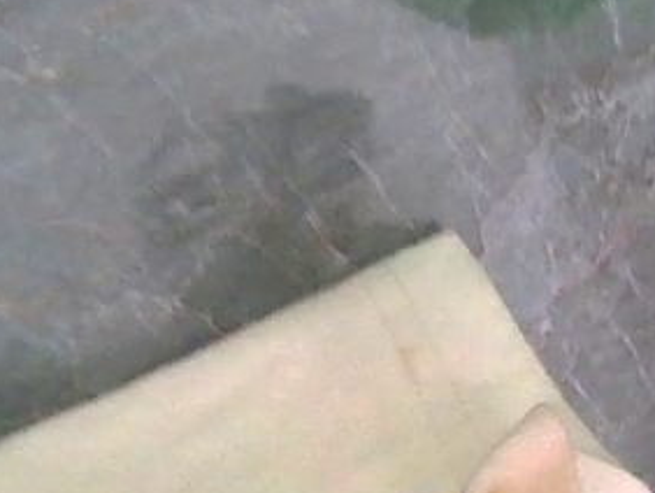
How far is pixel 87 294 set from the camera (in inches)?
7.48

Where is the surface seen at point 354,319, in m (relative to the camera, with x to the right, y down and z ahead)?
(0.006, 0.014, 0.176)

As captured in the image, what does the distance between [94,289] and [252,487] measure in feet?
0.168

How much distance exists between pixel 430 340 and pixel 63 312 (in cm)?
7.4

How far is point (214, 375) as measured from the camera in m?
0.177

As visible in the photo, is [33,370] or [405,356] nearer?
[405,356]

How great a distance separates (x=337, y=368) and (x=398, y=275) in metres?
0.023

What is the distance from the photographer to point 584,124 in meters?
0.189

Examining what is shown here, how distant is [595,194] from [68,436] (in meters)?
0.115

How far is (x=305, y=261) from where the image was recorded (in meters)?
0.190

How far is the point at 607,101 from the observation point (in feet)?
0.617

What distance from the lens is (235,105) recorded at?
0.612 ft

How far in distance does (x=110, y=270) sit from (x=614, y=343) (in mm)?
107

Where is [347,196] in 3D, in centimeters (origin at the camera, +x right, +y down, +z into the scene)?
(0.5, -1.0, 18.9)

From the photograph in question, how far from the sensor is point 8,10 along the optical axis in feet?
0.602

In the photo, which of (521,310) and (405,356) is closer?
(405,356)

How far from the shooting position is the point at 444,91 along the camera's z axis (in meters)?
0.187

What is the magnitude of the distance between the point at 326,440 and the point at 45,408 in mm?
59

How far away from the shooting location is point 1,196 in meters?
0.187

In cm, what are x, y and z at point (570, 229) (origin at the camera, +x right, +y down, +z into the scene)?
(5.2, -0.4, 19.1)

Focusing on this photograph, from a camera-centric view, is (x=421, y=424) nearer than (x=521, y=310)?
Yes
